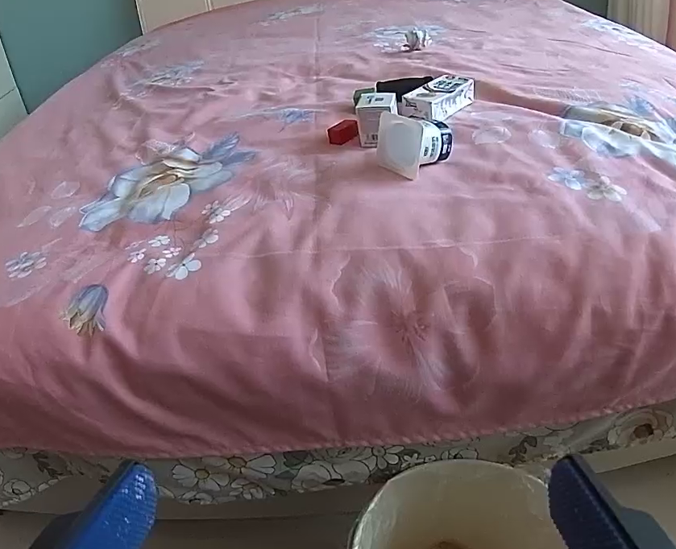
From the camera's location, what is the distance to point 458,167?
50.7cm

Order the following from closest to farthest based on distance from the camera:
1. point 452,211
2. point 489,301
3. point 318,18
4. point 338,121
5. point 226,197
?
point 489,301, point 452,211, point 226,197, point 338,121, point 318,18

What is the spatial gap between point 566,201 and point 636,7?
2.056 m

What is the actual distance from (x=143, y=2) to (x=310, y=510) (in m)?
2.318

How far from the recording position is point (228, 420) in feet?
1.356

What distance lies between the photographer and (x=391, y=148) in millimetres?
512

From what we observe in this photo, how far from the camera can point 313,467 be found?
1.598 ft

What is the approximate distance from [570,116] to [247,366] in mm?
528

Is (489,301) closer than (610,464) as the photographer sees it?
Yes

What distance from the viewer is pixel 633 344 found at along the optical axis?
14.58 inches

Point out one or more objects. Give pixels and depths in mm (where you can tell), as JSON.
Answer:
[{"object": "white cup", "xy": [409, 152], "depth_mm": 494}, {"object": "white carton", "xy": [440, 96], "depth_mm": 612}, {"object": "crumpled white scrap", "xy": [416, 38], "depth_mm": 905}, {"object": "bed", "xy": [432, 291], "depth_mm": 389}, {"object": "lined waste bin", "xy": [375, 517], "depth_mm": 499}, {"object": "small white box", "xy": [375, 114]}]

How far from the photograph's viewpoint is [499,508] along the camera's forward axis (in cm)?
53.8

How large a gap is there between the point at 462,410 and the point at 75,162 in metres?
0.721

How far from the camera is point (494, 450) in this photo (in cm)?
49.4

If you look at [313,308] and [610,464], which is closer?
[313,308]

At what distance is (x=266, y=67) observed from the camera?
0.978 metres

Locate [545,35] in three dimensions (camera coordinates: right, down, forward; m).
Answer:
(0.479, -0.581, 0.999)

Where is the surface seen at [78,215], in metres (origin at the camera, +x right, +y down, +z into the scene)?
(-0.331, -0.082, 0.567)
